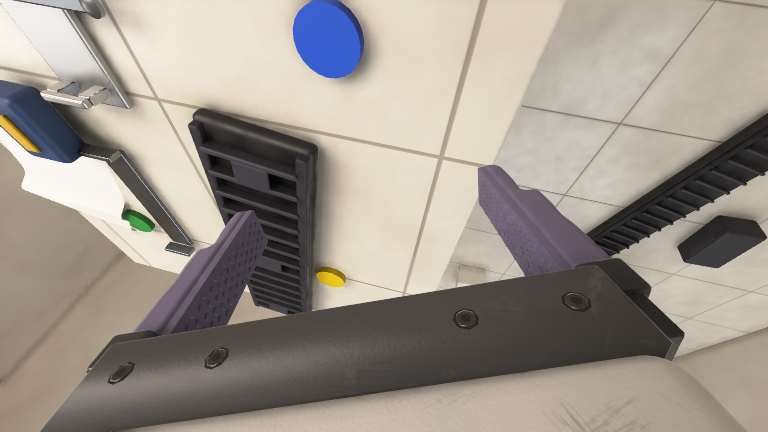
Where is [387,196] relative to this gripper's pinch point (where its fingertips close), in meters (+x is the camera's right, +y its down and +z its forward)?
(0.012, -0.017, 0.194)

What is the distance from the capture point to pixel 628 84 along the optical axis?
0.89 metres

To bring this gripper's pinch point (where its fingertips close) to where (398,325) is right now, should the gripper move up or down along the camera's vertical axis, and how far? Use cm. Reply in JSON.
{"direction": "down", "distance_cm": 2.7}

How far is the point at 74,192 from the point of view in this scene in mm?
507

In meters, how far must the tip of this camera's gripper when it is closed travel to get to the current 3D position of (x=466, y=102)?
0.14

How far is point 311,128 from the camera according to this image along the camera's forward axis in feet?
0.98

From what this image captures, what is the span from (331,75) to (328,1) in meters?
0.05

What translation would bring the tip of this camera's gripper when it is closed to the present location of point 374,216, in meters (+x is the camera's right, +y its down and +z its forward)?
(-0.003, 0.006, 0.227)

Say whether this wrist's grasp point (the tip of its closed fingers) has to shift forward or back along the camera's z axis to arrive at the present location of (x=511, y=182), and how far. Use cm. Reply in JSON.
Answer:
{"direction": "back", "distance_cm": 2.7}

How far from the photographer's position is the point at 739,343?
5.521ft

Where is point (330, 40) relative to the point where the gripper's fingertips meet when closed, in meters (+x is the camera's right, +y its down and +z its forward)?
(-0.030, -0.123, 0.068)

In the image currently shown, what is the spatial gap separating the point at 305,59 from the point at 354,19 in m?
0.05

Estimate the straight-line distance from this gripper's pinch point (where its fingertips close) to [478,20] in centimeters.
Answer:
14.9

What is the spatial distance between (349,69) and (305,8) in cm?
4.8

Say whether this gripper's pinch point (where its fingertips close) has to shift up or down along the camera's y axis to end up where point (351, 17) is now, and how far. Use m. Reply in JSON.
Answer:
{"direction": "up", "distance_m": 0.132}

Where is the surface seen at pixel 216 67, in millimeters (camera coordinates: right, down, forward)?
(-150, -133, 271)

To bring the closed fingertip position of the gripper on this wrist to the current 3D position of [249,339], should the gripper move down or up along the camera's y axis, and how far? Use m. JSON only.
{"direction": "down", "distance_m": 0.031}

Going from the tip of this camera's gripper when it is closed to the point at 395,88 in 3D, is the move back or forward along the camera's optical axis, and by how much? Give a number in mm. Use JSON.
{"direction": "forward", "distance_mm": 94}

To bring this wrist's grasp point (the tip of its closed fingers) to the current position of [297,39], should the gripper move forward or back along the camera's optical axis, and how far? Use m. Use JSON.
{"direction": "forward", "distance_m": 0.073}

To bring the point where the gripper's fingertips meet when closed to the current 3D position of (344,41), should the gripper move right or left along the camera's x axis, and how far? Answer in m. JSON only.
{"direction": "left", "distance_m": 0.020}
